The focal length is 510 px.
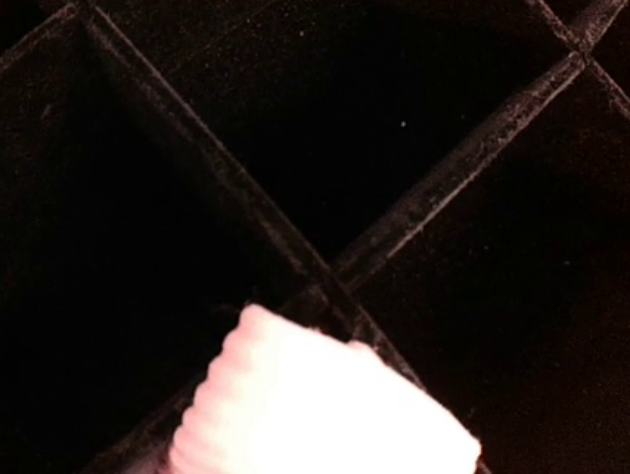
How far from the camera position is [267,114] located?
0.469 ft

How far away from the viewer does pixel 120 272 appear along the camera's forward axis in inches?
5.16

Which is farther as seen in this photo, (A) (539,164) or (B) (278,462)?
(A) (539,164)

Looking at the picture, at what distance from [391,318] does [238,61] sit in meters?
0.09

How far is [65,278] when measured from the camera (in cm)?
12.8

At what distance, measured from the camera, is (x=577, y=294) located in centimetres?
15.2

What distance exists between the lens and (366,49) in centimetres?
15.1

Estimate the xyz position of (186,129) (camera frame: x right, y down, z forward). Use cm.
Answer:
(-2.2, -1.9, 8.6)

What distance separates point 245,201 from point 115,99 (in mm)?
56

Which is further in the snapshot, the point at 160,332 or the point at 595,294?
the point at 595,294

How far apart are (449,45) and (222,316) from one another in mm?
100

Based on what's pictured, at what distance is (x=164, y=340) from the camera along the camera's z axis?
0.428 feet

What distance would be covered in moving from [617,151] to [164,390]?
13.7 cm

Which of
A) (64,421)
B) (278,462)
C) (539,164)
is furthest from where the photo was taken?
(539,164)

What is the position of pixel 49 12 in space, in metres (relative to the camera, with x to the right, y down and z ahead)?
(-0.062, -0.055, 0.102)

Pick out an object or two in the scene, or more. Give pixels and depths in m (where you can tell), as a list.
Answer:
- black case [177,148]
- pink sock [316,458]: 0.068 m

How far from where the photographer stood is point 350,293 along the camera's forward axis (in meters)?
0.09

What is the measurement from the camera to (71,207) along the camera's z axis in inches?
5.13
